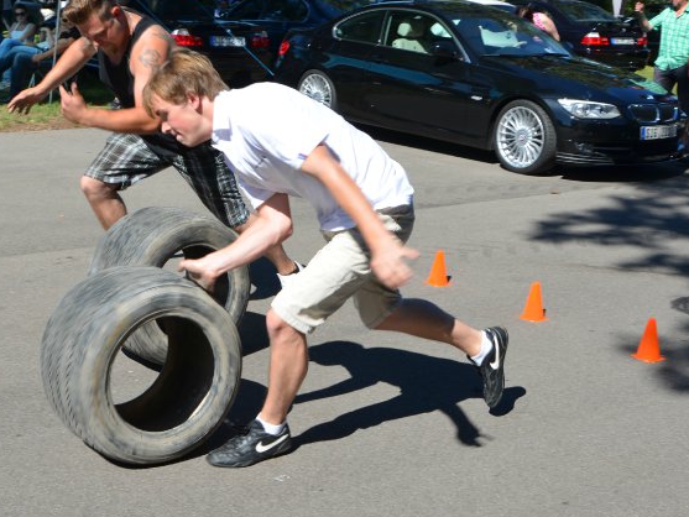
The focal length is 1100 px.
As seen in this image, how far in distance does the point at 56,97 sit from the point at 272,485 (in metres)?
12.3

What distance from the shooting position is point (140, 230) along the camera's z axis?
5210 millimetres

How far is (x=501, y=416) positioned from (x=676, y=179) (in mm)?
7013

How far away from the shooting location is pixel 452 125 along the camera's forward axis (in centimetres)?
1169

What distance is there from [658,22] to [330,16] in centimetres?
608

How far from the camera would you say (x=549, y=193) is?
33.9 feet

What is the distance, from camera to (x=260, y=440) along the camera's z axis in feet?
14.0

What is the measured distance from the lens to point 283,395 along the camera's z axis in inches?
165

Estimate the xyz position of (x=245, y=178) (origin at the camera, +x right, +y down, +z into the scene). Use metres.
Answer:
(-0.37, -0.30, 4.13)

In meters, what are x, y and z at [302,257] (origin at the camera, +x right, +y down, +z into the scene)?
(-0.29, 0.00, 7.45)

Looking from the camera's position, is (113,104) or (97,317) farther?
(113,104)

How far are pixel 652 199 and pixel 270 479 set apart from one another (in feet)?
22.6

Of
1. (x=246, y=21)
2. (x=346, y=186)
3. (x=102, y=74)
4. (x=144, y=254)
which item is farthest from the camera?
(x=246, y=21)

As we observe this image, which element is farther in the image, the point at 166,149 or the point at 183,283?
the point at 166,149

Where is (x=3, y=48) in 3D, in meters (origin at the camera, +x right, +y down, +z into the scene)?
(-4.88, -2.99, 15.32)

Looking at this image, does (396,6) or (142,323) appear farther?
(396,6)

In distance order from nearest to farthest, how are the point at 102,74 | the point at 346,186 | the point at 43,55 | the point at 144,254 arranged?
the point at 346,186 → the point at 144,254 → the point at 102,74 → the point at 43,55

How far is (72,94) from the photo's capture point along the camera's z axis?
4985 mm

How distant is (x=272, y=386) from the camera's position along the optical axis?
13.8 ft

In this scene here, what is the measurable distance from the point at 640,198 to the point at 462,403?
5.73 meters

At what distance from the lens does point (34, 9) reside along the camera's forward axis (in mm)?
19475

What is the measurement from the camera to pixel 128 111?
5380 mm

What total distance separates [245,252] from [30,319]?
2.24 m
